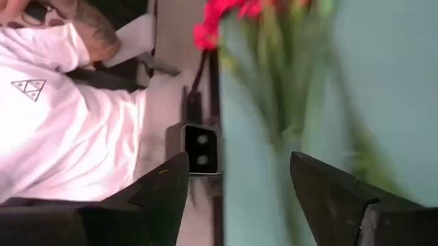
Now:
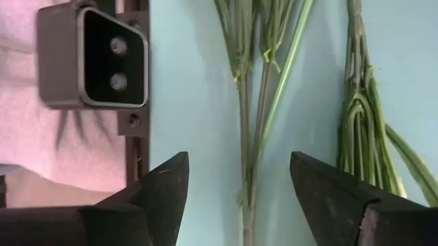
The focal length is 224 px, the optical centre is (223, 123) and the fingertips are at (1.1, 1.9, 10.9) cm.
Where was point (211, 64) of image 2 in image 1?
[260, 144]
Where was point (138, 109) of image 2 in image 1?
[217, 178]
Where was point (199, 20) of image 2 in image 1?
[251, 118]
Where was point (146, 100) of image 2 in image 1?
[221, 171]
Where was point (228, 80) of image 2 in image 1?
[270, 151]
